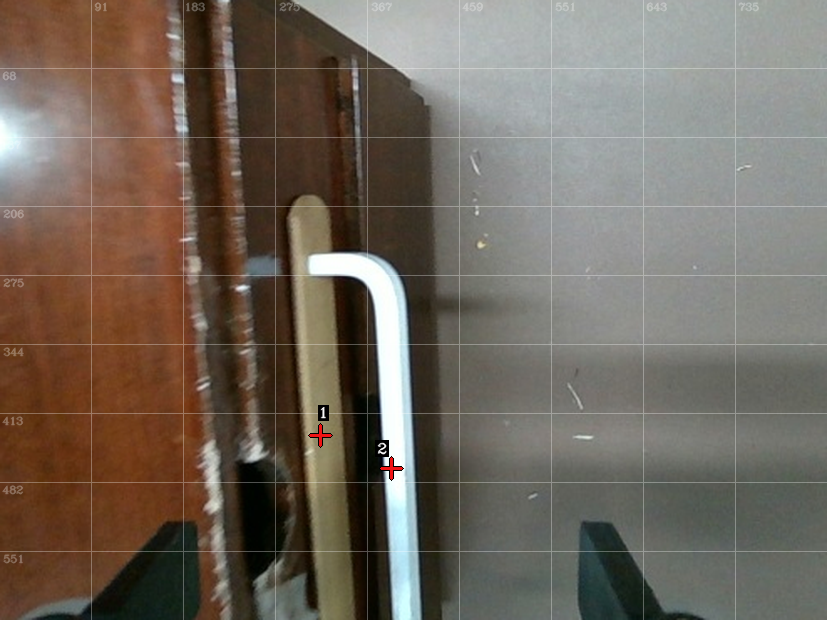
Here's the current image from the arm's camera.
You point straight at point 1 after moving 27 mm to the left and 9 mm up.
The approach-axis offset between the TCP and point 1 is 57 mm.
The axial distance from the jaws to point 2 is 54 mm.
